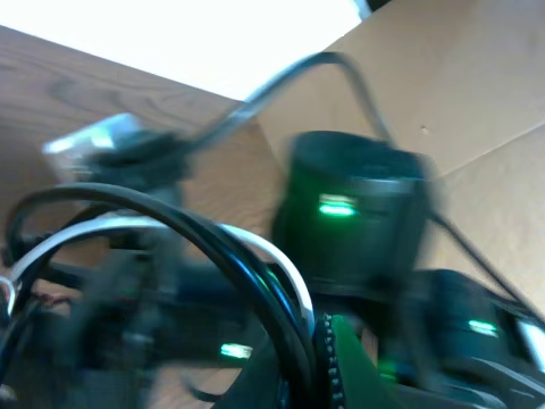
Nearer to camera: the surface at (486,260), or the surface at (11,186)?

The surface at (11,186)

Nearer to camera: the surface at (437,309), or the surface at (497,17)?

The surface at (437,309)

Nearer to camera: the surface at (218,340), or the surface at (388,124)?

The surface at (218,340)

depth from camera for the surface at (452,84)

~769 mm

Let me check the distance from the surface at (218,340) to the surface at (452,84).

~800 mm

